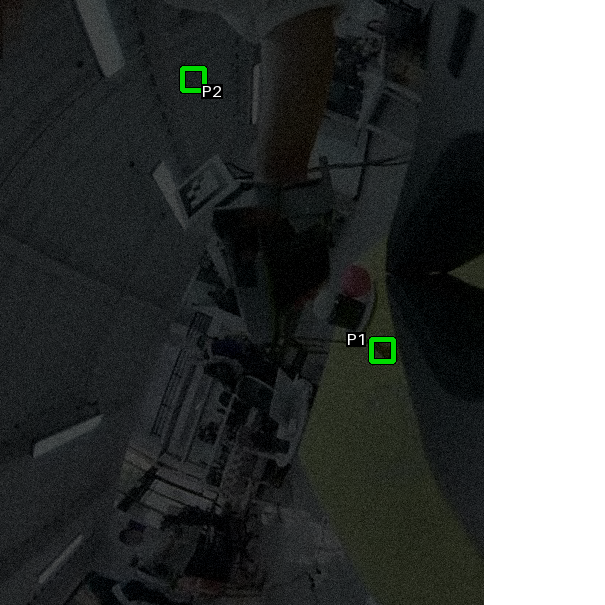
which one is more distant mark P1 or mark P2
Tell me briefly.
Mark P2 is further.
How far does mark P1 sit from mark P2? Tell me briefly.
~3.15 m
